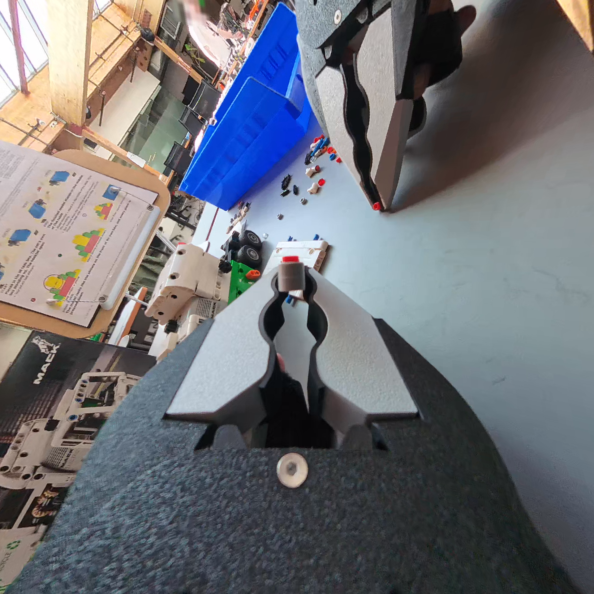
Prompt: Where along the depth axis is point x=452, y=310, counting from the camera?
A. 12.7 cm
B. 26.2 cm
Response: A. 12.7 cm

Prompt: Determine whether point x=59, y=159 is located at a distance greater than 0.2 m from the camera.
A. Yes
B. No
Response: A. Yes

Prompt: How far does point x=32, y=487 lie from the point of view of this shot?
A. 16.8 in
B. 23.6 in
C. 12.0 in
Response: C. 12.0 in

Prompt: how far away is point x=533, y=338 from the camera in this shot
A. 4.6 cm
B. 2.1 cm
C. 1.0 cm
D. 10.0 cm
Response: D. 10.0 cm

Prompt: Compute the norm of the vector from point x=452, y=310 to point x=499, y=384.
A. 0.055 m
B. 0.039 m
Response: B. 0.039 m

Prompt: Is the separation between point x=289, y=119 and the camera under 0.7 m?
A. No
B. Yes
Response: B. Yes

